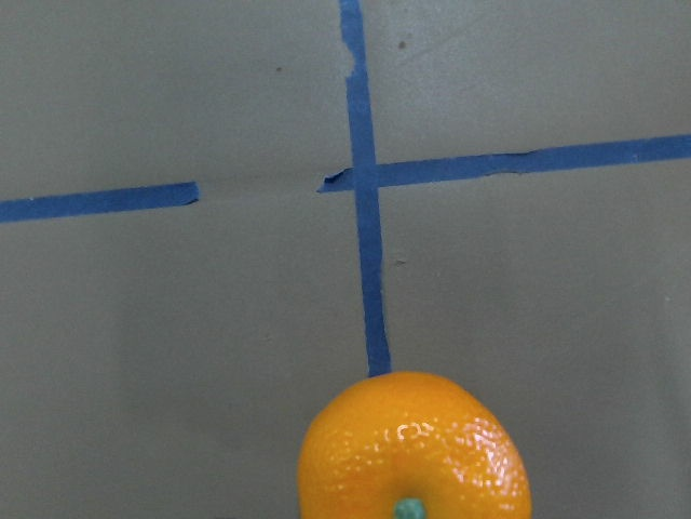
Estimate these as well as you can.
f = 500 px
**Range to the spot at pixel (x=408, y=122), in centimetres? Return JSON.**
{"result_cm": 21.5}

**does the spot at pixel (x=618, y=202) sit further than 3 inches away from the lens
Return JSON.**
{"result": true}

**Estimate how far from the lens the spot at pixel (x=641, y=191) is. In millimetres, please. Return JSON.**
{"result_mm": 207}

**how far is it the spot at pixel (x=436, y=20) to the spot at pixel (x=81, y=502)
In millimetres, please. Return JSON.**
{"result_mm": 255}

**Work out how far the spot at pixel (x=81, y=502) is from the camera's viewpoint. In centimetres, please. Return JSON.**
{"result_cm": 20.6}

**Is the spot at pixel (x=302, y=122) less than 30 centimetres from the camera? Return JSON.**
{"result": true}

